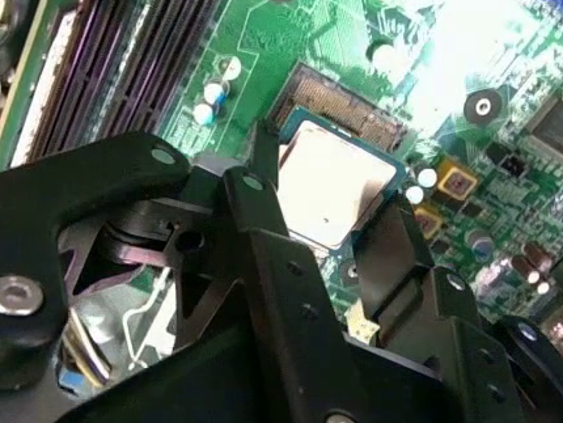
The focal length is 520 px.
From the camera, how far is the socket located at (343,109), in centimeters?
Roughly 16.4 cm
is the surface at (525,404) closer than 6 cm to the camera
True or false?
False
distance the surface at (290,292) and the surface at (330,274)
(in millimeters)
Roughly 120 mm
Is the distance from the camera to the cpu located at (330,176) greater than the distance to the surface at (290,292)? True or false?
True
